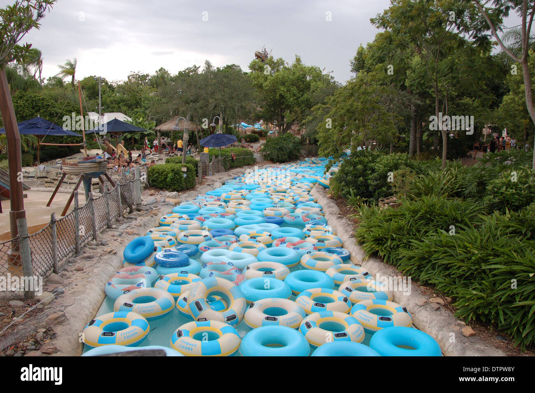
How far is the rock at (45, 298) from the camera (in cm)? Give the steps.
Opposite edges: (34, 298), (54, 298)
Actual span ≈ 29.4 cm
Span in pixels = 54 - 34 = 20 px
Focal length ≈ 350 px
Distance = focal length × actual span / span in pixels = 350 × 29.4 / 20 = 514.5 cm
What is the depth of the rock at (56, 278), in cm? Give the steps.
Opposite edges: (46, 280), (63, 282)
Actual span ≈ 28.1 cm
Span in pixels = √((63 - 46)² + (282 - 280)²) = 17 px
Distance = focal length × actual span / span in pixels = 350 × 28.1 / 17 = 578.5 cm
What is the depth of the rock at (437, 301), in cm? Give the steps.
Opposite edges: (429, 299), (445, 303)
Actual span ≈ 26.3 cm
Span in pixels = √((445 - 429)² + (303 - 299)²) = 16 px
Distance = focal length × actual span / span in pixels = 350 × 26.3 / 16 = 575.3 cm
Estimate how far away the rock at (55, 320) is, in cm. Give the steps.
Opposite edges: (45, 322), (65, 315)
Actual span ≈ 28.5 cm
Span in pixels = √((65 - 45)² + (322 - 315)²) = 21 px
Distance = focal length × actual span / span in pixels = 350 × 28.5 / 21 = 475.0 cm
